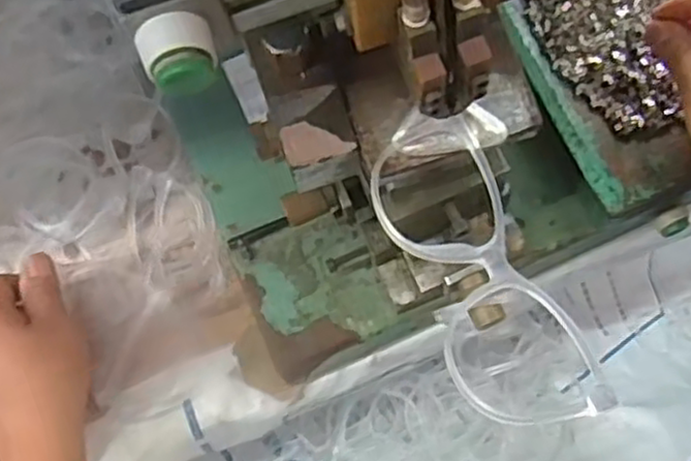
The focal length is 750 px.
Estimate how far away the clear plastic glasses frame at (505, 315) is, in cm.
29.0
